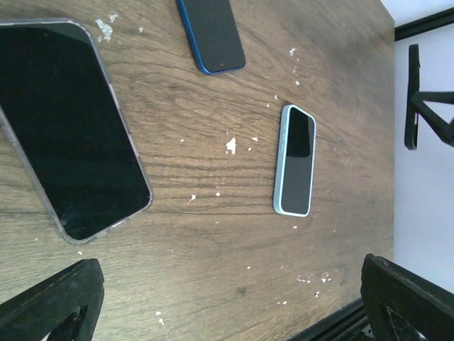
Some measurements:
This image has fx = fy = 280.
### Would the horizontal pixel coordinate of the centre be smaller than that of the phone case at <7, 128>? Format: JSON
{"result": "no"}

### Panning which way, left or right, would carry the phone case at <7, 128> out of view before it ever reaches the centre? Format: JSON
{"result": "right"}

